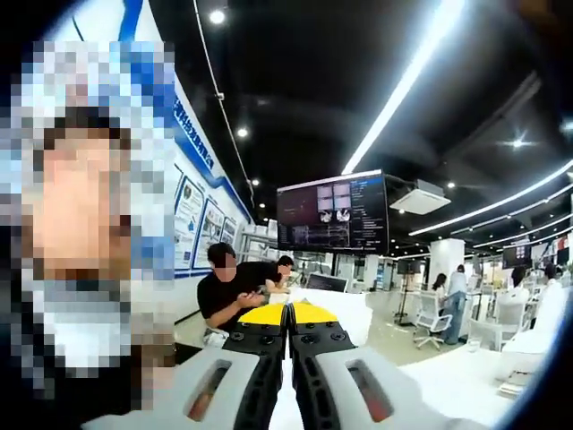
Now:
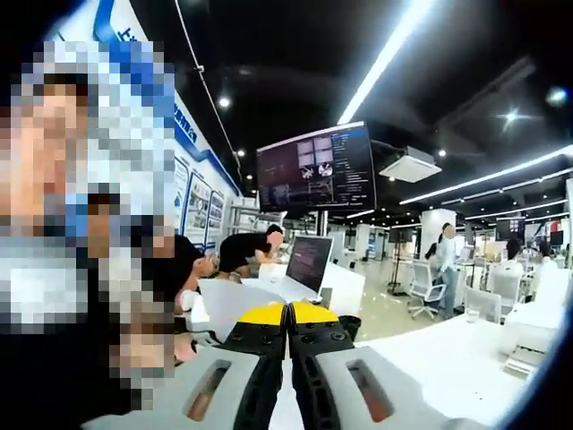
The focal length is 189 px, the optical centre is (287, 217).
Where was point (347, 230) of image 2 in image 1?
[356, 260]
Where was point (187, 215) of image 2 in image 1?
[200, 240]
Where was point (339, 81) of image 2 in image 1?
[355, 116]
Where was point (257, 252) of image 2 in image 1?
[267, 281]
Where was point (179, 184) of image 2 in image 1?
[194, 209]
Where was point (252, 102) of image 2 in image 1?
[269, 133]
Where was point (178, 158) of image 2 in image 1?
[195, 183]
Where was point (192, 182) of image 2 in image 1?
[206, 207]
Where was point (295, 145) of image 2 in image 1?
[315, 189]
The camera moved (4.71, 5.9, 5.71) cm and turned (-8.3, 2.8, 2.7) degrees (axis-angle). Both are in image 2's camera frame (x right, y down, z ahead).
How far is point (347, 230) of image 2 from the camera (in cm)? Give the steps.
In image 1: (356, 260)
Lens distortion: small
Corrected for the turn = (356, 260) rotated by (8.3, -2.8, -2.7) degrees = (346, 229)
Shift in x = 346 − 347 = -1 px, too small to triangulate
Depth by eye ≈ 492.5 cm
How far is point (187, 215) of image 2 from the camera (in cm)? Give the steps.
In image 1: (200, 240)
Lens distortion: too large to triangulate
Depth by eye ≈ 245.6 cm
